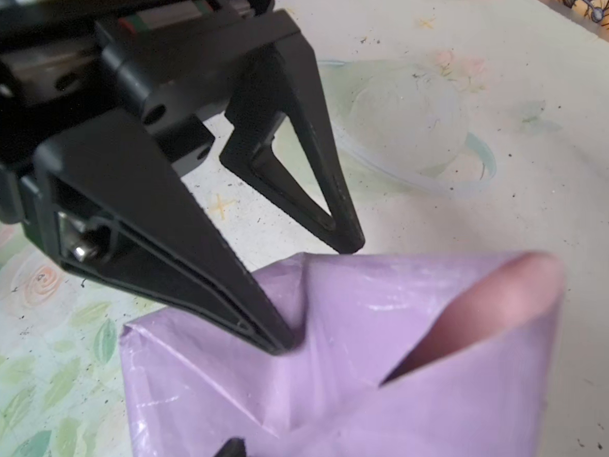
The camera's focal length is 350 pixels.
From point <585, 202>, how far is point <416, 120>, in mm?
169 mm
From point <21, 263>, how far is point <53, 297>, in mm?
68 mm
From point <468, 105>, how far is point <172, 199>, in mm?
335 mm
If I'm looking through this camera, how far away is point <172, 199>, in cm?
9.7 cm
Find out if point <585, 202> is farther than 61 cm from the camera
No
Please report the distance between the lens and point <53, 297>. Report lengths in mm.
353 mm
